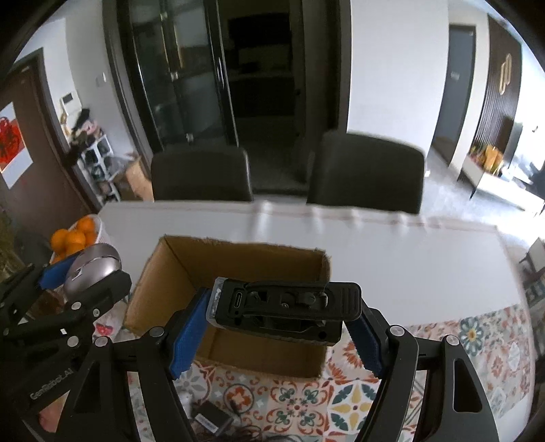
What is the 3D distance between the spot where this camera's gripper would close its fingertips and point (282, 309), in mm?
43

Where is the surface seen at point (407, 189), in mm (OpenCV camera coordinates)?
(430, -147, 580)

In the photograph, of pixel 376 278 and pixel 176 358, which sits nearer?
pixel 176 358

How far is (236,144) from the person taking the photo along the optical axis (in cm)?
138.8

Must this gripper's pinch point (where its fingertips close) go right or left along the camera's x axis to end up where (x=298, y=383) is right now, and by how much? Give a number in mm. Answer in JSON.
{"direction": "right", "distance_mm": 34}

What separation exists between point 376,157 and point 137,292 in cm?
68.6

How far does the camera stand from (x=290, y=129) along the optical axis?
2.516 metres

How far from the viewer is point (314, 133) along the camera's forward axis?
4.519 ft

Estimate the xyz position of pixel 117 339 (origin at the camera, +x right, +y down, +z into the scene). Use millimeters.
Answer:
(-333, 223, 307)

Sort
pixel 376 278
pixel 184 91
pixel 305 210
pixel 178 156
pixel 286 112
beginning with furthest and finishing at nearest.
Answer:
pixel 286 112 > pixel 184 91 > pixel 178 156 > pixel 305 210 > pixel 376 278

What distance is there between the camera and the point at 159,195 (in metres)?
0.626

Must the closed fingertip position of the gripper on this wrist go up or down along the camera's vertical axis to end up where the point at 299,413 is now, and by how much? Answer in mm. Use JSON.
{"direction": "down", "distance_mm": 237}

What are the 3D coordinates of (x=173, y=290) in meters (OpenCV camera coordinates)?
(-0.169, 0.092, 0.309)

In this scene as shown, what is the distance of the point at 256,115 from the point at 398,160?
2770 mm

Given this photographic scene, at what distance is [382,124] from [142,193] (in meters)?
1.895

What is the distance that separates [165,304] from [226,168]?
1.295 feet

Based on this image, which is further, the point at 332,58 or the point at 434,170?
the point at 434,170

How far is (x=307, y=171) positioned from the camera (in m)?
1.637

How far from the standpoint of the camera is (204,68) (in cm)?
96.0

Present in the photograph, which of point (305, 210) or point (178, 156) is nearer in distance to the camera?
point (305, 210)

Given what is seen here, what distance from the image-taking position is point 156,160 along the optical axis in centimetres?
58.1

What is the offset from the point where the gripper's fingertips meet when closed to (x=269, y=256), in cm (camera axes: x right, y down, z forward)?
(-0.8, -0.9, 12.9)

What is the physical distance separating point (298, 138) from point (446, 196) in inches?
65.57

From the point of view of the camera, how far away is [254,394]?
0.841 feet

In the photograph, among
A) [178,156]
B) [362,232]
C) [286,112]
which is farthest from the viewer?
[286,112]

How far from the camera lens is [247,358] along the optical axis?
0.965 ft

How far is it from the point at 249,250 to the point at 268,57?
119.91 inches
